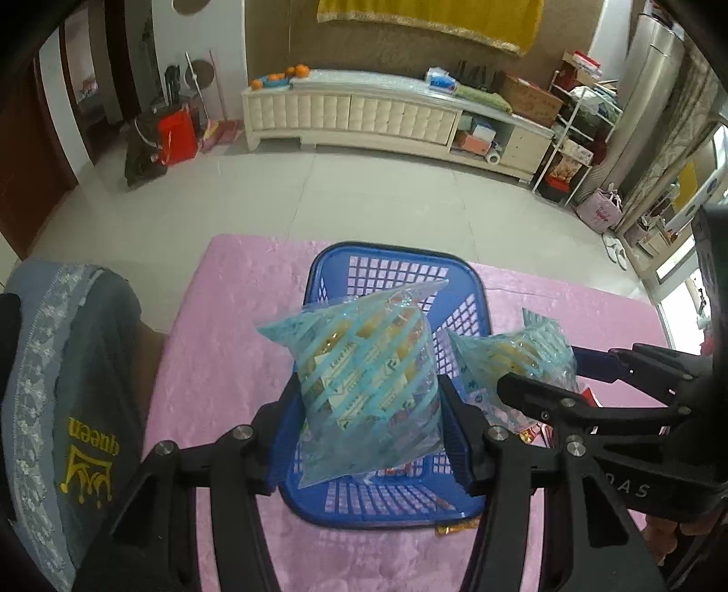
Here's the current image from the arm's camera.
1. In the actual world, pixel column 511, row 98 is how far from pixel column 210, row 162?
approx. 1687 millimetres
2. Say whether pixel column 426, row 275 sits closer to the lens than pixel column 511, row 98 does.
yes
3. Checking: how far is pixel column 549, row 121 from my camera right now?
approx. 1062 millimetres
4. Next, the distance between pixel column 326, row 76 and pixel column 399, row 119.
approx. 447 millimetres
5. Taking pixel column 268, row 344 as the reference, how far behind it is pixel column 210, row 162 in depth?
approx. 893 millimetres
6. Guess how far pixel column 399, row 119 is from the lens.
approx. 1176 millimetres
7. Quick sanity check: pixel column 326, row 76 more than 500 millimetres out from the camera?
yes
